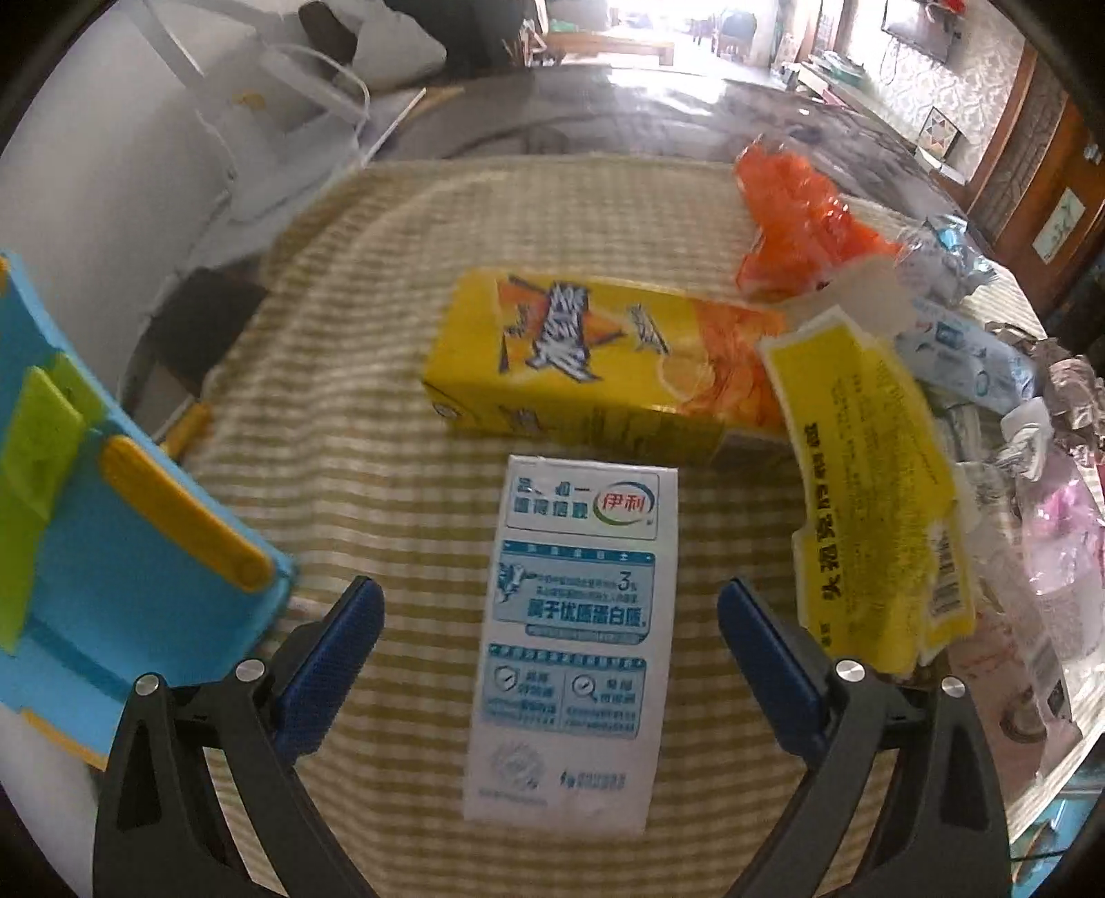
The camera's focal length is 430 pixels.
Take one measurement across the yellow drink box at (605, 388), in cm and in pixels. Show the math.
Physical size ~ 6.4 cm
Edges: (596, 449), (623, 284)
Size in pixels = sqrt((623 - 596)**2 + (449 - 284)**2) = 167 px
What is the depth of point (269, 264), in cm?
21.7
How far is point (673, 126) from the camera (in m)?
0.287
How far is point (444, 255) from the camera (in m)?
0.215
